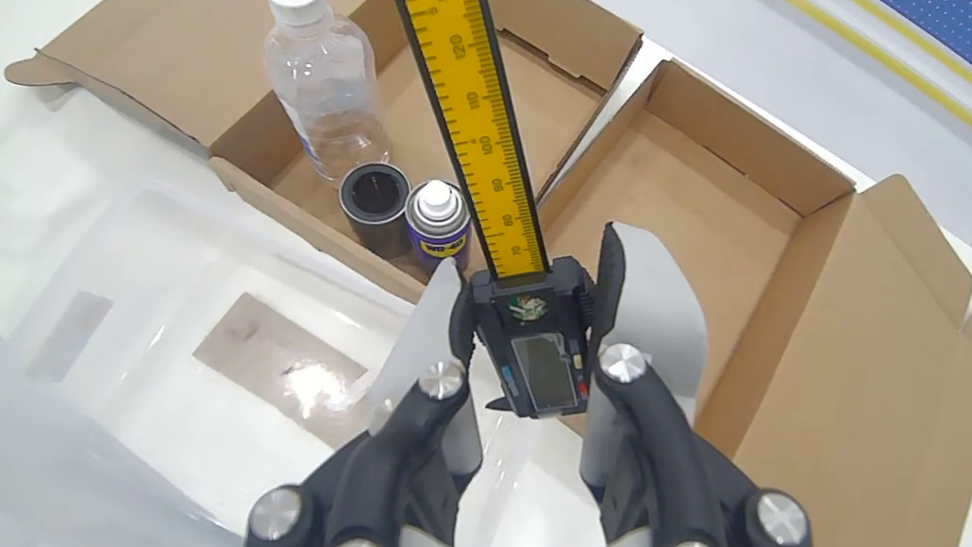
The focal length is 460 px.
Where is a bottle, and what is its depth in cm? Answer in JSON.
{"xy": [319, 57], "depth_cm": 26.1}
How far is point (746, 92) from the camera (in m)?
1.658
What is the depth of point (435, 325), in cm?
10.3
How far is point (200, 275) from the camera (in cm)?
34.8
